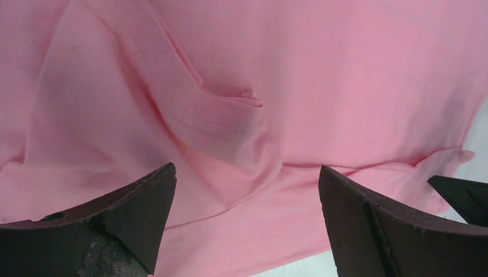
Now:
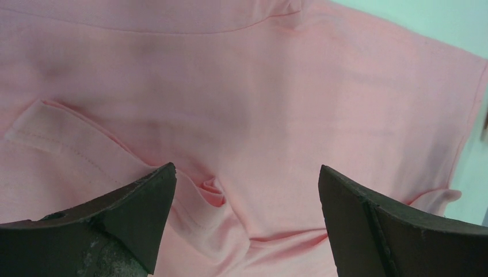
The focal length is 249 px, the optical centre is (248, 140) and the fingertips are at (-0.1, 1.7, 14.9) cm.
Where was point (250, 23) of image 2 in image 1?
out of view
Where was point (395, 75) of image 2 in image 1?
[423, 15]
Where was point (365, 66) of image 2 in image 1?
out of view
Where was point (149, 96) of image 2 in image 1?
out of view
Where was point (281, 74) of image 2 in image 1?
out of view
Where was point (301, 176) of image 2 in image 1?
[333, 106]
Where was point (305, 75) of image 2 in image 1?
out of view
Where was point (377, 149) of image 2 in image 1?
[400, 91]
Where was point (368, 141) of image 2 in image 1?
[393, 80]
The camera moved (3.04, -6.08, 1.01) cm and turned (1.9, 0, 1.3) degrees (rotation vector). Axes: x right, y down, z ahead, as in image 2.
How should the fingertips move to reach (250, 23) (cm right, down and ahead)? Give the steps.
In image 1: out of view, so can't triangulate
Depth by eye ~ 16.7 cm
Right of the camera = (x - centre x) * depth / focal length = (250 - 248) * 16.7 / 249 = 0.1 cm
Down from the camera = (y - centre y) * depth / focal length = (23 - 140) * 16.7 / 249 = -7.8 cm
Offset = (right, down, depth) - fingertips = (0.1, -7.8, 16.7) - (-0.1, 1.7, 14.9) = (0.2, -9.5, 1.8) cm
Would the fingertips close on that exact spot? no
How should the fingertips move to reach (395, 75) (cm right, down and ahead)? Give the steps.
In image 1: (423, 15)
Lens distortion: small
With the camera's turn undone = (423, 15) rotated by (-1.9, 0, -1.3) degrees = (417, 21)
Shift in y = 21 - 75 = -54 px
Pixels from centre = 21 - 140 = -119 px
Depth = (focal length * move down - pixels from centre * move ahead) / shift = (249 * (-6.08) - (-119) * 1.01) / (-54) = (-1513.92 - (-120.19)) / (-54) = -1393.73 / (-54) = 25.8 cm
Right of the camera ~ 15.4 cm
Down from the camera ~ -6.8 cm
Offset = (right, down, depth) - fingertips = (15.4, -6.8, 25.8) - (-0.1, 1.7, 14.9) = (15.5, -8.5, 10.9) cm
Would the fingertips close on that exact spot? no
